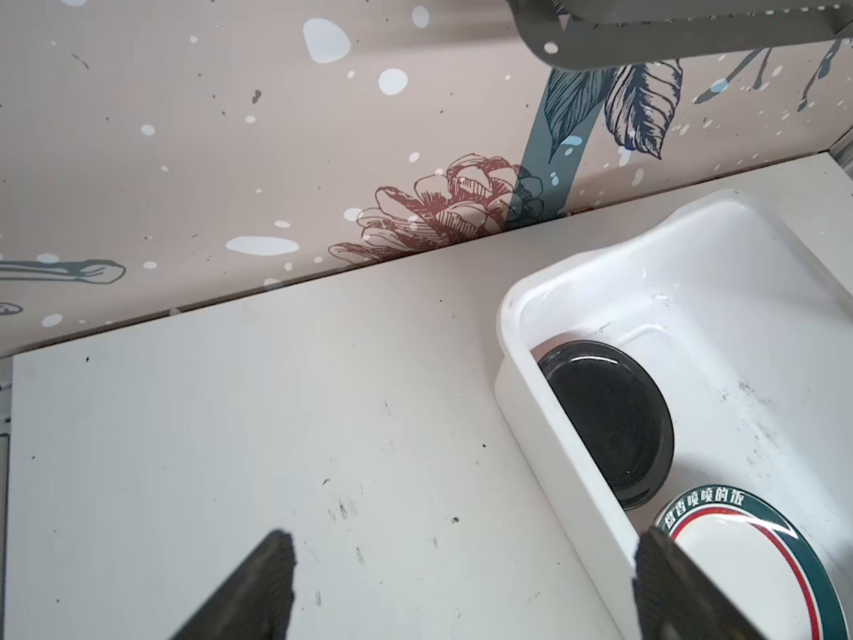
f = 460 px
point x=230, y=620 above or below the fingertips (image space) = below
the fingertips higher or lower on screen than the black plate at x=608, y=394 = lower
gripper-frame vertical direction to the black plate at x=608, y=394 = down
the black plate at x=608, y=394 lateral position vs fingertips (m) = right by 0.150
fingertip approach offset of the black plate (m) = 0.303
